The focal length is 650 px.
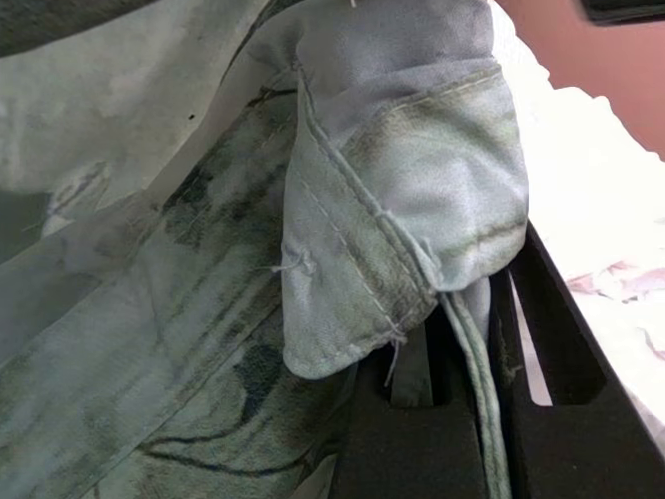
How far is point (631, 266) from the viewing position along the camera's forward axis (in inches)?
38.40

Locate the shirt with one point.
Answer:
[397, 200]

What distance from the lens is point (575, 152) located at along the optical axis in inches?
41.72

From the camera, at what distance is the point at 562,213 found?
977 millimetres

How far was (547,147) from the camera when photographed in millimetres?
1037

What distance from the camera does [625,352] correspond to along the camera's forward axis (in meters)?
0.91

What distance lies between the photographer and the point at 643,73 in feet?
7.31

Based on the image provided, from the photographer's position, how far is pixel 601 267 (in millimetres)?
948
